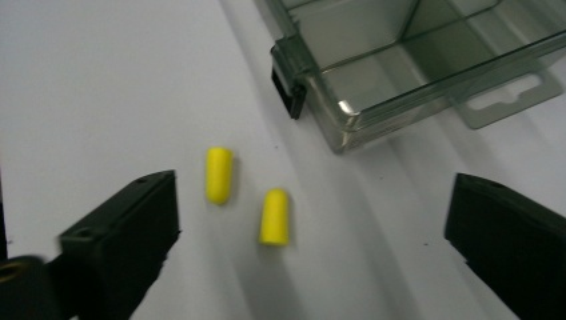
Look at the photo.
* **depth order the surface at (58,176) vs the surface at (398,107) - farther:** surface at (58,176)
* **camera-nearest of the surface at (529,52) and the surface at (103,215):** surface at (103,215)
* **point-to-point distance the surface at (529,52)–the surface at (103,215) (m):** 0.152
